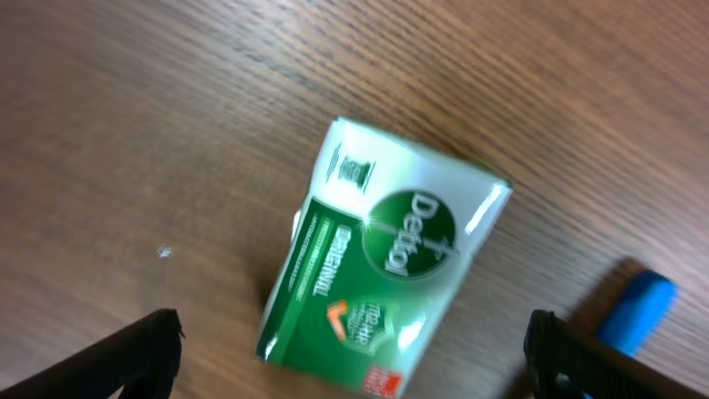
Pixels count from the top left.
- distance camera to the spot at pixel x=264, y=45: 12.5 cm.
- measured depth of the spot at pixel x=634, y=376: 6.1 cm.
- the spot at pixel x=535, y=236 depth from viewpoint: 14.0 cm.
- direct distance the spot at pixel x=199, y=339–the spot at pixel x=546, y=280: 15.1 cm.
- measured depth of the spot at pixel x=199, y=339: 15.9 cm.
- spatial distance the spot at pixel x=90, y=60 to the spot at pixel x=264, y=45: 6.4 cm.
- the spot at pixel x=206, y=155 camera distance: 13.6 cm.
